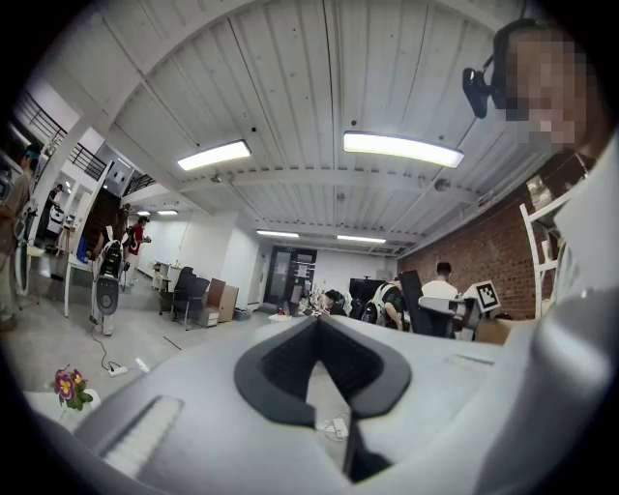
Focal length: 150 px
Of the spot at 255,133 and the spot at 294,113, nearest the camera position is the spot at 294,113.
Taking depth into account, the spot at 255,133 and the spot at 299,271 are 3.81 m apart.
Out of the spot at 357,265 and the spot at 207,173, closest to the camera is the spot at 207,173.
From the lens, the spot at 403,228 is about 3.39 m away.
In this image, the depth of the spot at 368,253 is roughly 4.36 m.
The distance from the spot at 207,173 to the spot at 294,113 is 2.07 m.
